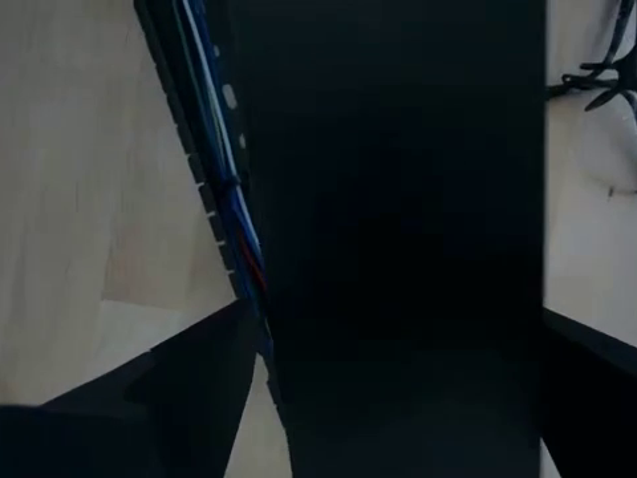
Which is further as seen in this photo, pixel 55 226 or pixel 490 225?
pixel 55 226

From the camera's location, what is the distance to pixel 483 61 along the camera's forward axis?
0.07m

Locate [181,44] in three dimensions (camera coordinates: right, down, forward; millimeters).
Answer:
(-71, -101, 228)

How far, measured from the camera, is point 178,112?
0.765 ft

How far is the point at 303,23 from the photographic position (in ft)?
0.22

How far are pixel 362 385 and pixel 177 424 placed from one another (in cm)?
3.3

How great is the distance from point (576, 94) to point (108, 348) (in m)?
0.32

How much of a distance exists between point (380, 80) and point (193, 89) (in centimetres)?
18.6

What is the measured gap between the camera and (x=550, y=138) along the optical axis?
0.864 feet

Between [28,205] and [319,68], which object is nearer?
[319,68]

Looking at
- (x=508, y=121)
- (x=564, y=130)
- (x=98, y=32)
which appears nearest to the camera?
(x=508, y=121)

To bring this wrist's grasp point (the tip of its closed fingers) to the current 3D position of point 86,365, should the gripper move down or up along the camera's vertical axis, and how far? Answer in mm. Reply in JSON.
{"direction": "down", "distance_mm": 50}

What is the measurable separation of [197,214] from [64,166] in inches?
2.80

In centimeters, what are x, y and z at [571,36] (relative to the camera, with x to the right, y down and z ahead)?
(16.0, -12.8, 26.1)

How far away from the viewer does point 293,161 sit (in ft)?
0.24

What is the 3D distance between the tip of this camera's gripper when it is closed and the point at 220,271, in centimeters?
15.3

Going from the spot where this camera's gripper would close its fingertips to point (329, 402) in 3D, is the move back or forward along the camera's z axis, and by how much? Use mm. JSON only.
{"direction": "back", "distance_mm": 26}

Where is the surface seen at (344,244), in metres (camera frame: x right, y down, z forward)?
(0.005, 0.001, 0.075)

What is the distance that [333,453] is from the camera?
0.09m

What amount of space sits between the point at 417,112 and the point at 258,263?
0.593 feet

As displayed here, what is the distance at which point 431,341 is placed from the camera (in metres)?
0.08

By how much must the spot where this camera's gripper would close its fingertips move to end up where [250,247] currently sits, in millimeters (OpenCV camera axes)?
(-53, -14, 128)

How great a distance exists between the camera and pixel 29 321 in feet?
0.77

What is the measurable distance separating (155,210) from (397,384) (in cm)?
19.3

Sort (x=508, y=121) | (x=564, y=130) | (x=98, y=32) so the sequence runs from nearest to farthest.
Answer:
(x=508, y=121)
(x=98, y=32)
(x=564, y=130)

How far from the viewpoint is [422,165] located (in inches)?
2.80
